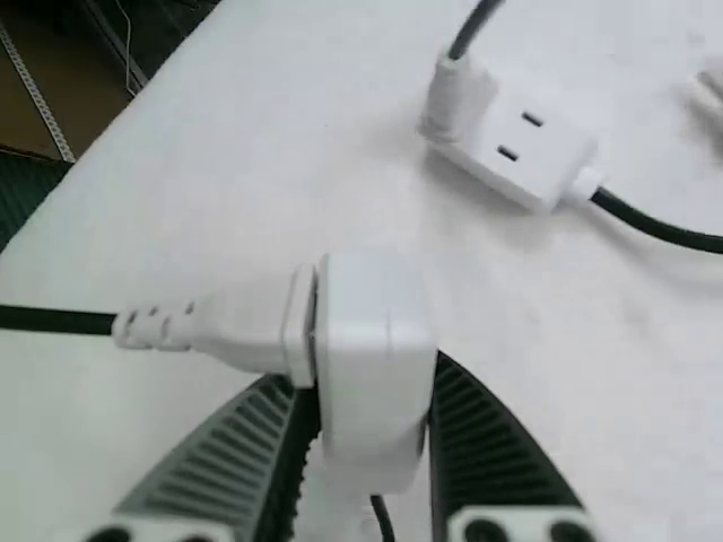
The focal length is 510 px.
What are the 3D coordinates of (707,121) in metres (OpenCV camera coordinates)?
(0.097, -0.039, 0.140)

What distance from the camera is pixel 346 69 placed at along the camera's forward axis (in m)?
0.165

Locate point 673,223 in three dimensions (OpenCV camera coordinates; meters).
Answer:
(0.090, -0.012, 0.144)

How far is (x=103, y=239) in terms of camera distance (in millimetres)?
196

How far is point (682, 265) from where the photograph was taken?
143 millimetres

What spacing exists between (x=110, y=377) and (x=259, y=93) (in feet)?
0.405

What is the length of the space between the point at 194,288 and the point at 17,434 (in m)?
0.111

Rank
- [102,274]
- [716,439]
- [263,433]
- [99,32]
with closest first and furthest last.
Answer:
[263,433]
[716,439]
[102,274]
[99,32]

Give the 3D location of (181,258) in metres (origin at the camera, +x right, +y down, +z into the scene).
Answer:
(-0.062, -0.003, 0.189)

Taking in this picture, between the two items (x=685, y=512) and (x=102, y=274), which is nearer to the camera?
(x=685, y=512)

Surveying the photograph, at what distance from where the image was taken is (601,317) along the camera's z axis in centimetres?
14.9

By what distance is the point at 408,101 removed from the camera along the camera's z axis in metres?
0.158

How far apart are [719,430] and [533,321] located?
0.056m

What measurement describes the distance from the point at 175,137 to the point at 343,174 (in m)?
0.065

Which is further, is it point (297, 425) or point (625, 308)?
point (625, 308)

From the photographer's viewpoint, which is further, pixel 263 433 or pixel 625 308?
pixel 625 308

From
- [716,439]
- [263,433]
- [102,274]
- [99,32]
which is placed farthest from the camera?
[99,32]

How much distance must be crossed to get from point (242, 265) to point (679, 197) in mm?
136

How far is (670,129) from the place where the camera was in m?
0.142

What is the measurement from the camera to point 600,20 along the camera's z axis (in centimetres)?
14.1

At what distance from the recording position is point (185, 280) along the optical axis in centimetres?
18.9

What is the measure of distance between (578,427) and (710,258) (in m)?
0.059

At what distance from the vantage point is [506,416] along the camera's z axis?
0.104 m
